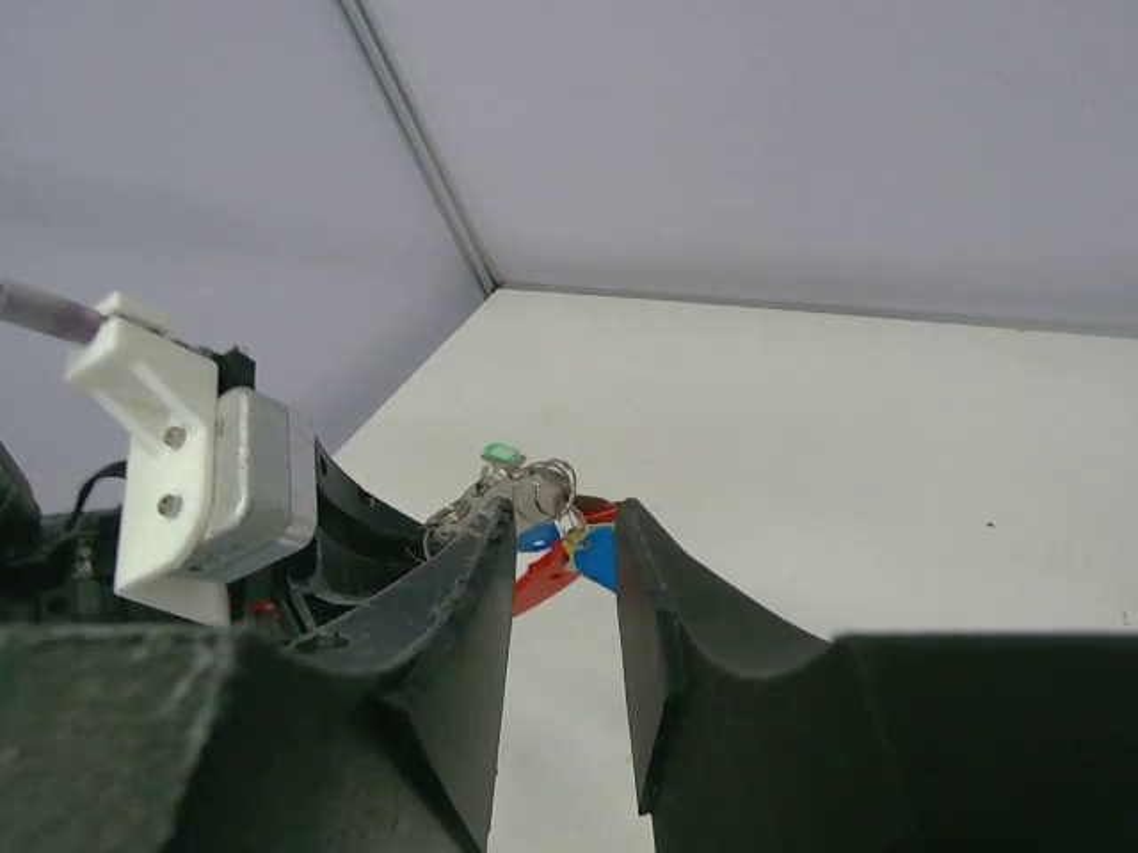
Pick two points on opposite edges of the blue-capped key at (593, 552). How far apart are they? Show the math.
Real span ≈ 2.1 cm
Endpoints: (593, 530), (595, 582)
Span in pixels = √((595 - 593)² + (582 - 530)²) = 52 px
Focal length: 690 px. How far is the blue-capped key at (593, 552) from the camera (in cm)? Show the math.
Depth = focal length · real span / span in pixels = 690 · 2.1 / 52 = 27.9 cm
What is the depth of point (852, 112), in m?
0.628
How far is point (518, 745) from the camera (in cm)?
52.0
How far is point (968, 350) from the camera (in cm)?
64.7
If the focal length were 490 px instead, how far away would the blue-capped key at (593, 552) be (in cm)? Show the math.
Depth = focal length · real span / span in pixels = 490 · 2.1 / 52 = 19.8 cm
